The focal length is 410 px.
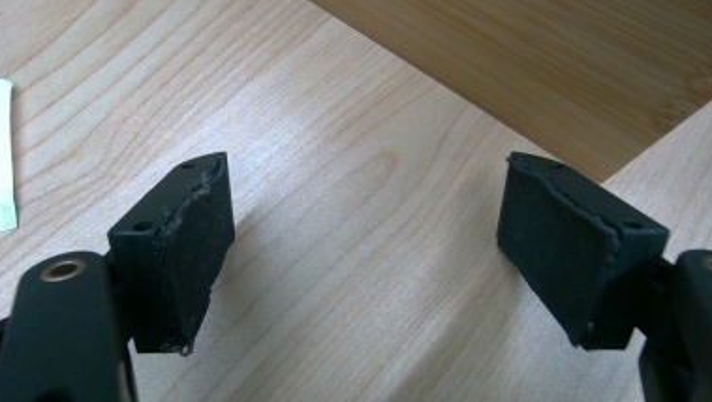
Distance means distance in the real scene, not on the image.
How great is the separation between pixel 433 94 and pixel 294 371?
8.5cm

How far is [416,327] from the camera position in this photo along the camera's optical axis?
0.315 ft

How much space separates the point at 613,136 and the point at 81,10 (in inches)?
6.49

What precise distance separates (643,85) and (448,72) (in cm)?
4.9

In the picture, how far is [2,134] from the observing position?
111mm

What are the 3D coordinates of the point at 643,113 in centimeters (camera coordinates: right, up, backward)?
(6.3, 1.9, -9.1)

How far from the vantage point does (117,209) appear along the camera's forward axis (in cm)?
10.4

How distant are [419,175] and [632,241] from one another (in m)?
0.056

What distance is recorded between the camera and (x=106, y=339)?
0.162ft

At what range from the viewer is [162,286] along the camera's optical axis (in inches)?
2.55

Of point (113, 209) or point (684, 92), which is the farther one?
point (113, 209)

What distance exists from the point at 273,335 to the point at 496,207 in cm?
6.5

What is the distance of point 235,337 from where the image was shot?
9.3 centimetres

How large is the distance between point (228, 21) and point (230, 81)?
1.00 inches

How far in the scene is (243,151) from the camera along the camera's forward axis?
0.369ft

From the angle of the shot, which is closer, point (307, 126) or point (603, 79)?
point (603, 79)

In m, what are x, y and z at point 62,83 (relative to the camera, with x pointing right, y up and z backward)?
(-0.089, 0.036, -0.119)

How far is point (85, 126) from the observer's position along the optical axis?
113 millimetres

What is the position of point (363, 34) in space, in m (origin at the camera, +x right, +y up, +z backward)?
(0.002, 0.054, -0.131)

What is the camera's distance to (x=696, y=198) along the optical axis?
114 mm

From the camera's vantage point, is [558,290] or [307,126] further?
[307,126]
